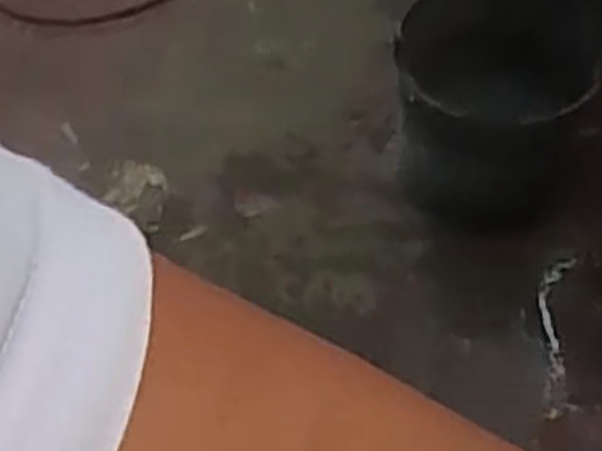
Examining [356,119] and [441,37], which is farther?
[356,119]

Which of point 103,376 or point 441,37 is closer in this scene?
point 103,376

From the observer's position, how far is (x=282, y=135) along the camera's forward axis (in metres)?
1.697

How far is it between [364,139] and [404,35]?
0.793 feet

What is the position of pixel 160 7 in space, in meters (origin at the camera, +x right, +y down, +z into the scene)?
(-0.281, -0.439, 1.999)

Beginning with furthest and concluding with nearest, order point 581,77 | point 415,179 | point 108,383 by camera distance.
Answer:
point 415,179 > point 581,77 > point 108,383

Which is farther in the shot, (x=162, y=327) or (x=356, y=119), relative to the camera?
(x=356, y=119)

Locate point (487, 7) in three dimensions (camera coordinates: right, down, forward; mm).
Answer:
(279, -326, 1471)

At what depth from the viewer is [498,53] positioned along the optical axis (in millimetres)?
1444

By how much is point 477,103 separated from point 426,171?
217 mm

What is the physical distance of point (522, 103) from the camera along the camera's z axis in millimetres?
1396

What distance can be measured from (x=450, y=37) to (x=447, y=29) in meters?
0.013

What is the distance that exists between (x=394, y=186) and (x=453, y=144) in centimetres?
19.1

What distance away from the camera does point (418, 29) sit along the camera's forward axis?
4.727ft

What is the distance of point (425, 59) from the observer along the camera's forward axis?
1.421m

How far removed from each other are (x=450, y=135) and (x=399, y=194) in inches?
8.65

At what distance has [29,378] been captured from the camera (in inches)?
5.94

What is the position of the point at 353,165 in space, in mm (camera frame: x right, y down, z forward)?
(88, -101, 1666)

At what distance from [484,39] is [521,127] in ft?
0.549

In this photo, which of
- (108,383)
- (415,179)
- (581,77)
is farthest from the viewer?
(415,179)

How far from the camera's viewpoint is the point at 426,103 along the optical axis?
1.422 metres

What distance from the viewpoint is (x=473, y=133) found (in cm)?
143.9

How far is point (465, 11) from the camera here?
1.467 metres
